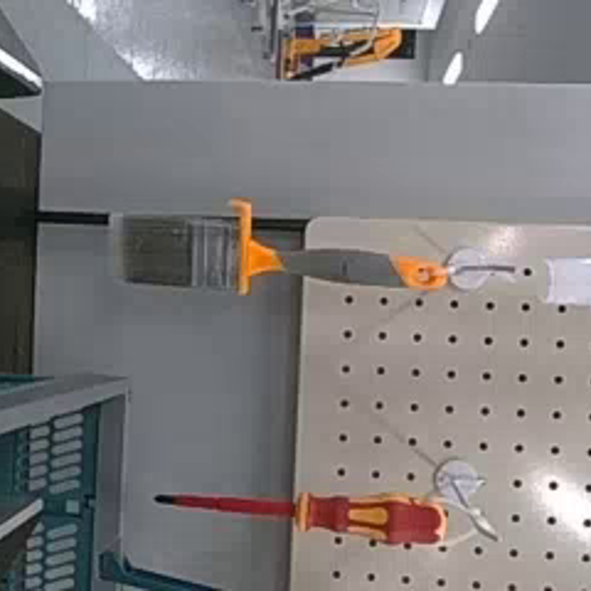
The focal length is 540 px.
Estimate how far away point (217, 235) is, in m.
0.364
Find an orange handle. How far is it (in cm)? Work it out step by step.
Position in the image: (392, 520)
Edges: (296, 518), (446, 518)
Size in the image = 446 − 296 = 150 px
Actual size ≈ 9.9 cm
Depth = focal length × actual size / size in the image = 540 × 9.9 / 150 = 35.6 cm
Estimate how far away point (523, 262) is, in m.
0.436
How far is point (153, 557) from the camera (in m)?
0.497
